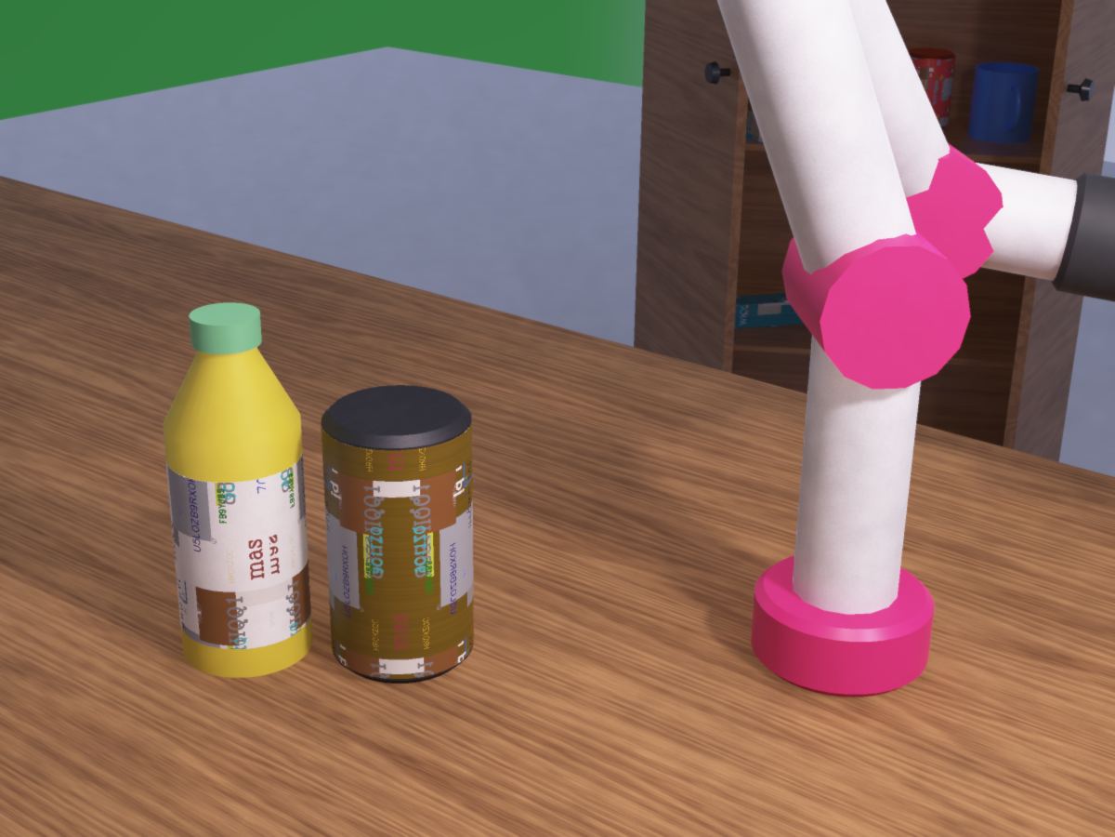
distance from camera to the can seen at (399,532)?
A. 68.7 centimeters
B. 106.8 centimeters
A
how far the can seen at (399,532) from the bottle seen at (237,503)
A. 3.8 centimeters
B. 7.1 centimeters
B
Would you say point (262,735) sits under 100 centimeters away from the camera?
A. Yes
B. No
A
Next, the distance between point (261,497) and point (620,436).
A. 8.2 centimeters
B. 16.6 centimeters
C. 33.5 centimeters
C
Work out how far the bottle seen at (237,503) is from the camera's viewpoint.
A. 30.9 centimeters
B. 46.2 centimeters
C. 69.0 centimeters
C
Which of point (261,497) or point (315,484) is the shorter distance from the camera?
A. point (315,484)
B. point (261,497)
B
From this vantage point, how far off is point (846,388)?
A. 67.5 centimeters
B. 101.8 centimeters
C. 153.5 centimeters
A
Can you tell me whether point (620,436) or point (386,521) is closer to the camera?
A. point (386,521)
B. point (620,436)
A
